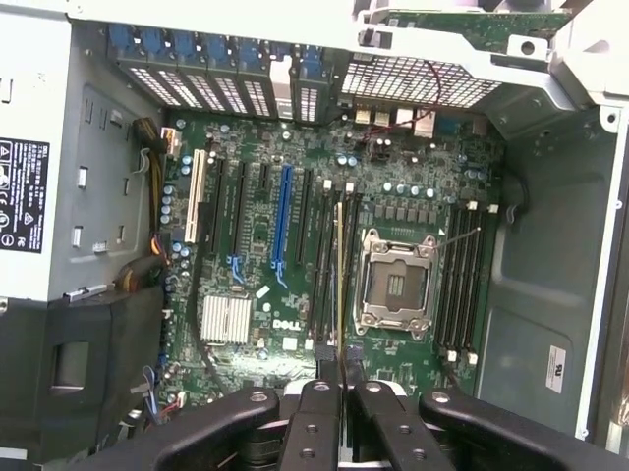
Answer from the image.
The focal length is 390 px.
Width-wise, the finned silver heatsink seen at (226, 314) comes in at 43 mm.
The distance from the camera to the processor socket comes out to 371 mm.
